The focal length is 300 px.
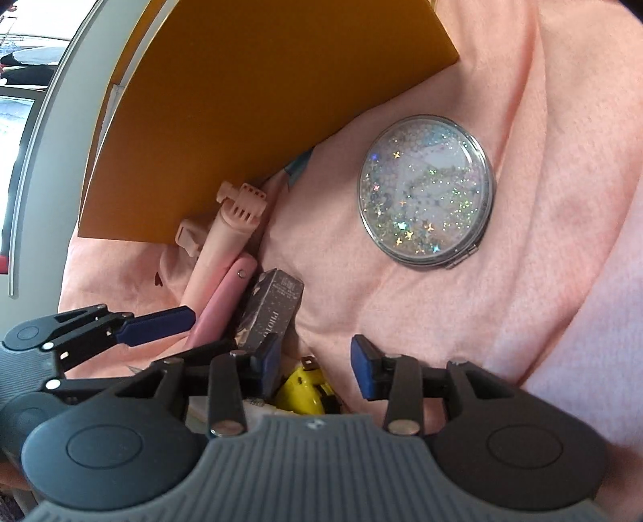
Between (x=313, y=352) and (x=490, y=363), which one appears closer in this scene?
(x=490, y=363)

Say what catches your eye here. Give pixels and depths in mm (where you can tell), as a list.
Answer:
- mirror (426, 193)
- carton (273, 309): 177 mm

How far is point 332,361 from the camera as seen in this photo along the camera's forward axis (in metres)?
0.160

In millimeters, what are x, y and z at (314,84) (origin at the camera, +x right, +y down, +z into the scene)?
(-1, -91, 127)

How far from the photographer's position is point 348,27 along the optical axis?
9.5 cm

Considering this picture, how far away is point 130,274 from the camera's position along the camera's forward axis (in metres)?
0.283

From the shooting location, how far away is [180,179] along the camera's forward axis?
0.591ft

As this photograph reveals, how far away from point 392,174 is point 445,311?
0.070 meters

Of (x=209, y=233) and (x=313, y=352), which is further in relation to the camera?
(x=209, y=233)

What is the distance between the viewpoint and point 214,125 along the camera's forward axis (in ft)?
0.460

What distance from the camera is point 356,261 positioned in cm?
15.6

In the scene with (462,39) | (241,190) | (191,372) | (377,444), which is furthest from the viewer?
(241,190)

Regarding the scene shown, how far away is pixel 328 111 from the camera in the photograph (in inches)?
5.87

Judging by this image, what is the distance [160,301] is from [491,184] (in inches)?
12.57

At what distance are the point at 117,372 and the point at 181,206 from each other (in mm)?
194

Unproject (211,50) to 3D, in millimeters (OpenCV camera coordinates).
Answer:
(-43, -91, 93)

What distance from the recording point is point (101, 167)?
13.8 cm

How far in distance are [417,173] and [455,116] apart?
35 mm
